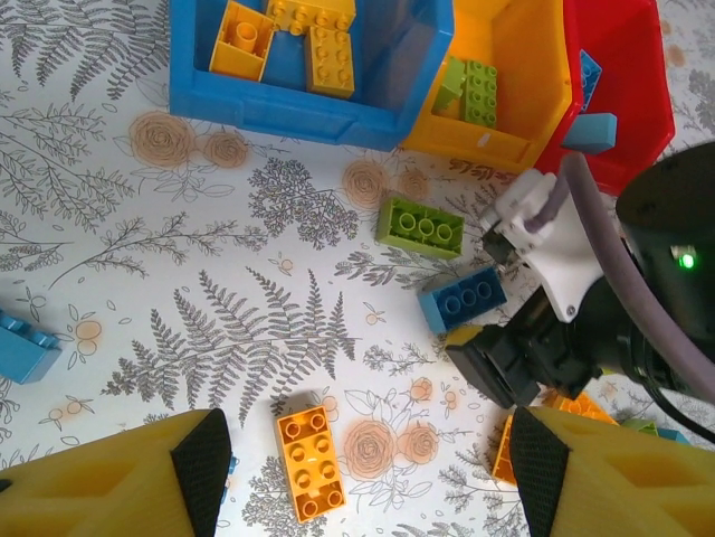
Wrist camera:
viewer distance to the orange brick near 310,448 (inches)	10.6
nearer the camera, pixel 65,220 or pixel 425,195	pixel 65,220
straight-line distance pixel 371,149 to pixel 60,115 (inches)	8.3
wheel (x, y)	Not in the image.
